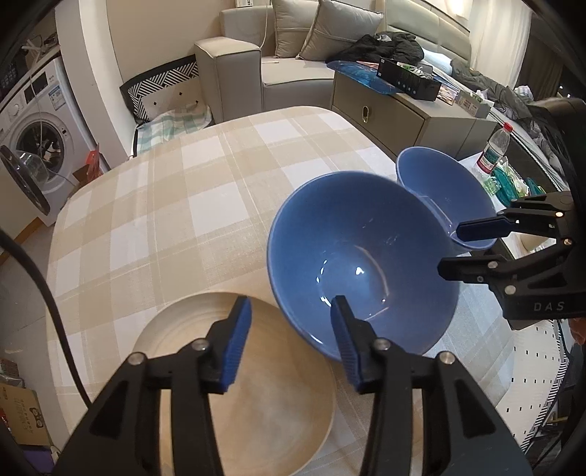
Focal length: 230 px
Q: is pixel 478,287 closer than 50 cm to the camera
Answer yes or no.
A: Yes
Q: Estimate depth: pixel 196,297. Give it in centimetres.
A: 20.9
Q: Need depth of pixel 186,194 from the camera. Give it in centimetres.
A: 31.5
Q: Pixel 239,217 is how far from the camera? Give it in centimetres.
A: 29.5
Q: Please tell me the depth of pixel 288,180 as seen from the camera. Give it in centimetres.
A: 33.3
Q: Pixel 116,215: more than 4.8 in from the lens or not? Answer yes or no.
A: Yes
